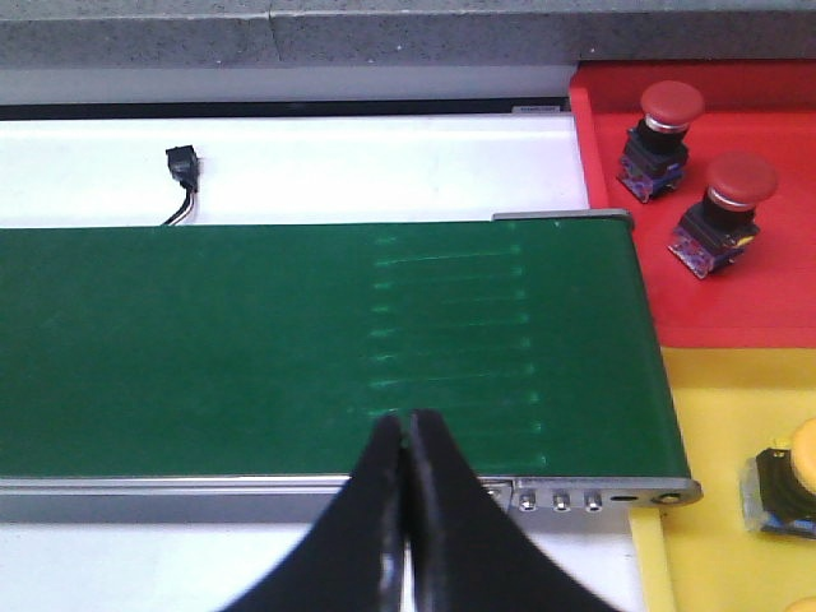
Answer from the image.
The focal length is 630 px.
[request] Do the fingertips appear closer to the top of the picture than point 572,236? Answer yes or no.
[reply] no
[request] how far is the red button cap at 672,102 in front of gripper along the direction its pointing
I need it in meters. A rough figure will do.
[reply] 0.31 meters
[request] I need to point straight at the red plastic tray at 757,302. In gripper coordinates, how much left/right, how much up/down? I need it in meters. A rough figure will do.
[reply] 0.22 meters right and 0.07 meters down
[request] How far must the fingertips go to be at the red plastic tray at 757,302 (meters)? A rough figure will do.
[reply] 0.35 meters
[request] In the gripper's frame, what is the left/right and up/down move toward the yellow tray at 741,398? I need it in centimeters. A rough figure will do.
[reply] 19 centimeters right and 11 centimeters down
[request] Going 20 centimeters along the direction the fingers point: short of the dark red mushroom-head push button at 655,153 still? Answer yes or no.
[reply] yes
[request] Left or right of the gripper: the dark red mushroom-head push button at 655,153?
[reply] right
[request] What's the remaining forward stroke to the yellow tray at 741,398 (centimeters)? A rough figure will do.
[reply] 22 centimeters
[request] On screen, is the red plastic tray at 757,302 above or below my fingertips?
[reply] above
